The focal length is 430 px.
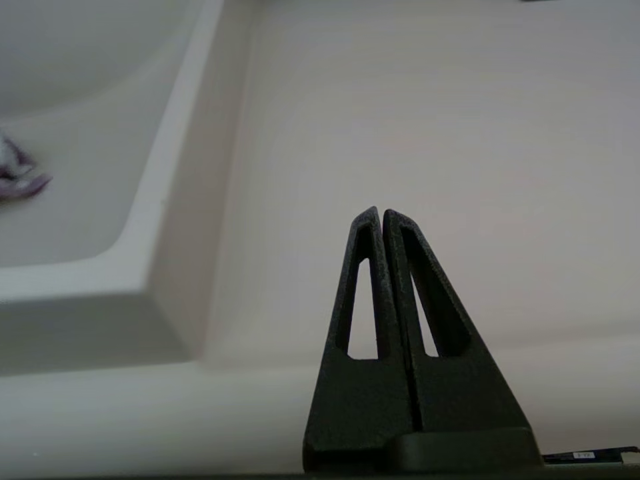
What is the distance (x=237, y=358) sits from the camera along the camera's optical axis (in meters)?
0.201

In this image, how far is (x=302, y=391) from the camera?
17.5cm

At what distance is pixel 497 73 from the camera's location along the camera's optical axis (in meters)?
0.315

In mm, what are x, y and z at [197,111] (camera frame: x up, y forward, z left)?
(65, 223, 62)

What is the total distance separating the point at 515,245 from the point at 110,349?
199mm

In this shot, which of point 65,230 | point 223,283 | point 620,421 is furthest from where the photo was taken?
point 65,230

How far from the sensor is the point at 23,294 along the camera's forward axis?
0.516 ft

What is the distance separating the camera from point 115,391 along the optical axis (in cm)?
18.7

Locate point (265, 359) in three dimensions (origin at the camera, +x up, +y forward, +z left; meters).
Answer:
(-0.055, 0.198, 0.025)

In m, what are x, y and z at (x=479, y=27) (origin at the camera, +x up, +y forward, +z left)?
(0.183, 0.357, -0.137)

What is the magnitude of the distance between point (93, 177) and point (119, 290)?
0.685 feet

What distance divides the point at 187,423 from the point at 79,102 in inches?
13.30

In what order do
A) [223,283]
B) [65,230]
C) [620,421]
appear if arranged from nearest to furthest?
[620,421] < [223,283] < [65,230]

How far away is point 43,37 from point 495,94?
374mm

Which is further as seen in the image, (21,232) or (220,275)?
(21,232)

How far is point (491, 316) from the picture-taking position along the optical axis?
19.8cm

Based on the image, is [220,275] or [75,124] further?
[75,124]

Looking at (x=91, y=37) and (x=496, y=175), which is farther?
(x=91, y=37)

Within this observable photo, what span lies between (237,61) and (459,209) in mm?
198

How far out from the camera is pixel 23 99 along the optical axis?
402mm

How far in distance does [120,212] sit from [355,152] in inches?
6.45

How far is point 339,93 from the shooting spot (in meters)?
0.319

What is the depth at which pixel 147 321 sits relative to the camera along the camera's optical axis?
171 millimetres
